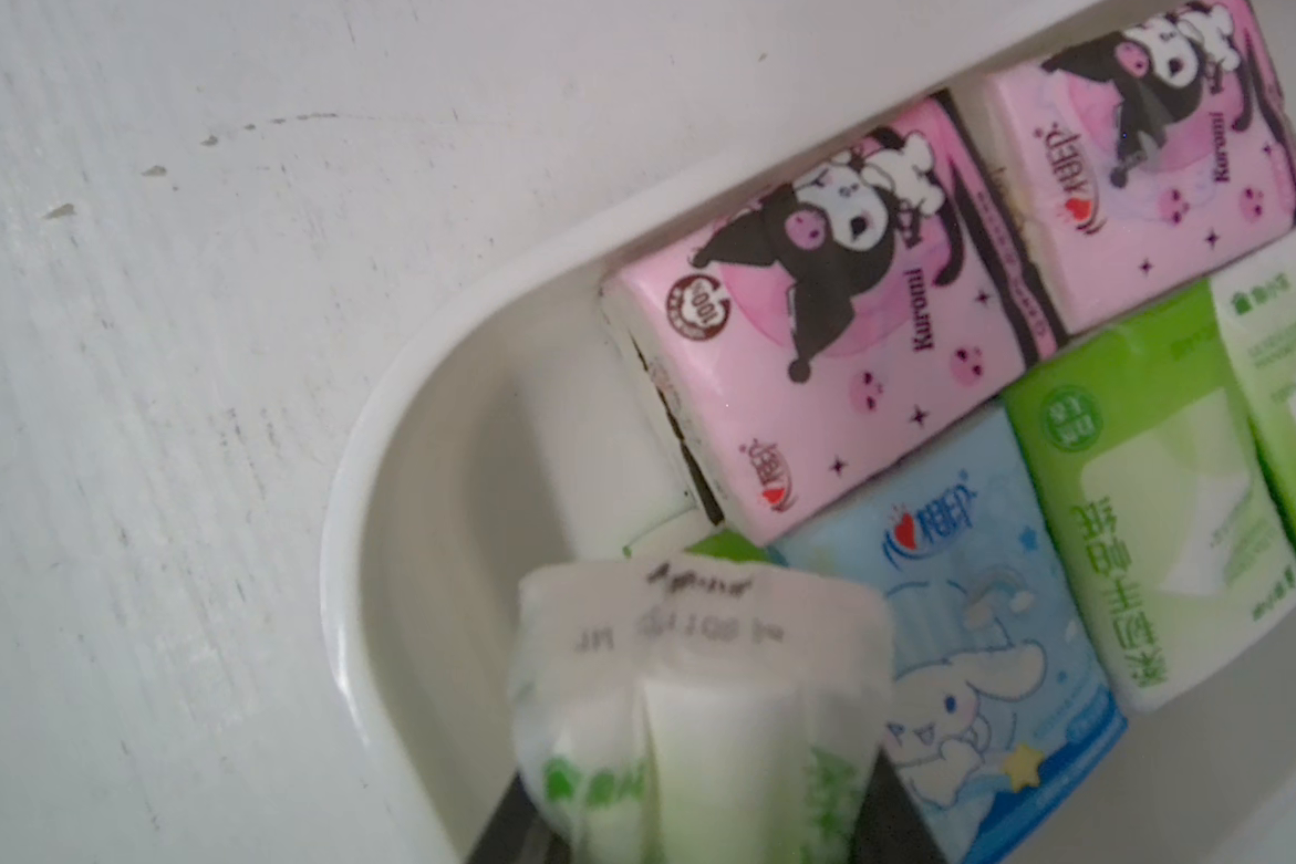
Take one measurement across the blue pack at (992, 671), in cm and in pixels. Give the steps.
True size: about 7.2 cm
Edge pixels: (884, 475), (1063, 798)
Size in the image = sqrt((1063 - 884)^2 + (798 - 475)^2) = 369 px
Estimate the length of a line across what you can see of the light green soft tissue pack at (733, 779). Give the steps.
True size: about 3.2 cm
Edge pixels: (522, 779), (867, 779)
Size in the image = 867 - 522 = 345 px
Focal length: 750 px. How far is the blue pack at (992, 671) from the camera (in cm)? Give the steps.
Distance = focal length * true size / size in the image = 750 * 7.2 / 369 = 14.6 cm
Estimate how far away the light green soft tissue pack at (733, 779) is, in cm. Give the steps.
Distance = focal length * true size / size in the image = 750 * 3.2 / 345 = 7.0 cm
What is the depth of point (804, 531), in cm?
13.4
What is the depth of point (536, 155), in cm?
17.7
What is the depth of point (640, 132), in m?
0.183
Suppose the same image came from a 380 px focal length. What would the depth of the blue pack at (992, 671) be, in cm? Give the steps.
Distance = focal length * true size / size in the image = 380 * 7.2 / 369 = 7.4 cm
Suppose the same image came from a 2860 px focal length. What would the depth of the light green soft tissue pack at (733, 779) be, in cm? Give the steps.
Distance = focal length * true size / size in the image = 2860 * 3.2 / 345 = 26.5 cm
